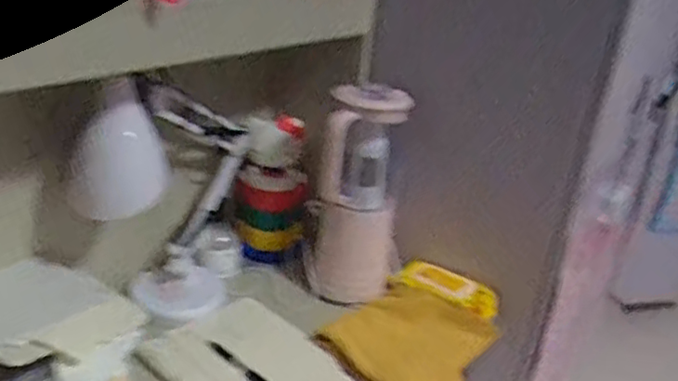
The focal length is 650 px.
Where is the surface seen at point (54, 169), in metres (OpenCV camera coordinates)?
(-0.373, -0.027, 0.846)

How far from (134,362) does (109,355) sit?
85mm

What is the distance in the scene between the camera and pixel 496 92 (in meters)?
1.017

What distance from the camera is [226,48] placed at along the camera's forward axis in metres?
1.077

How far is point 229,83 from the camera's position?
1.110m

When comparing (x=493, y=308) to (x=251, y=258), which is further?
(x=251, y=258)

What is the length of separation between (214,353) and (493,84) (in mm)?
588

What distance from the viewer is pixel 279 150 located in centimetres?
115.3

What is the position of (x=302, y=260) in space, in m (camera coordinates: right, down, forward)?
(-0.066, 0.126, 1.160)

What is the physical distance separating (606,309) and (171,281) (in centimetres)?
89.4

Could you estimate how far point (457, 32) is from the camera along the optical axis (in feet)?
3.412

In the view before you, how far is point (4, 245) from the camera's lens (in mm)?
856

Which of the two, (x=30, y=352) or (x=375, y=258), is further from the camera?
(x=375, y=258)

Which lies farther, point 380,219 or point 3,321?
point 380,219

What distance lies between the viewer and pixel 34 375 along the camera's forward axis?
0.722m

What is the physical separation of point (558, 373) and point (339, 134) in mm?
620

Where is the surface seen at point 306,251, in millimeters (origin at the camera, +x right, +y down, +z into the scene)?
(-56, 107, 1135)

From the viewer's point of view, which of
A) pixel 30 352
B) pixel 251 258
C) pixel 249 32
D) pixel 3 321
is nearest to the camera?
pixel 30 352

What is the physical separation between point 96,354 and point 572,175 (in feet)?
2.304

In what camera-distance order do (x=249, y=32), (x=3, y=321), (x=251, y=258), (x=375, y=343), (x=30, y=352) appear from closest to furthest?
1. (x=30, y=352)
2. (x=3, y=321)
3. (x=375, y=343)
4. (x=249, y=32)
5. (x=251, y=258)

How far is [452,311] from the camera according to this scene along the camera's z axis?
1.035m

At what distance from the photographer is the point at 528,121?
3.234 ft

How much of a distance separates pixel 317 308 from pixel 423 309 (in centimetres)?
17.8
